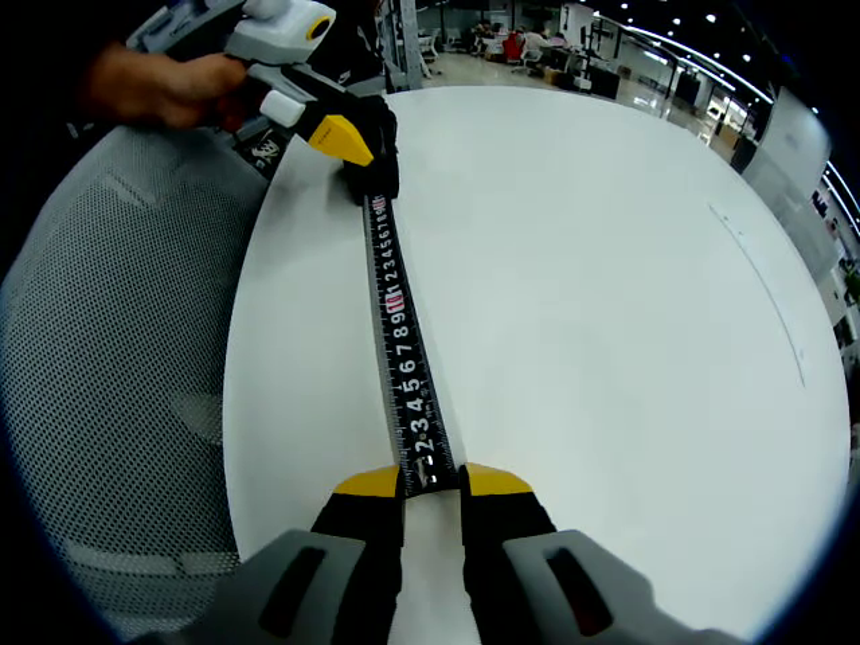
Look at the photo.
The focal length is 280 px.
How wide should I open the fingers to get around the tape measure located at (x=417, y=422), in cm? 2.4 centimeters
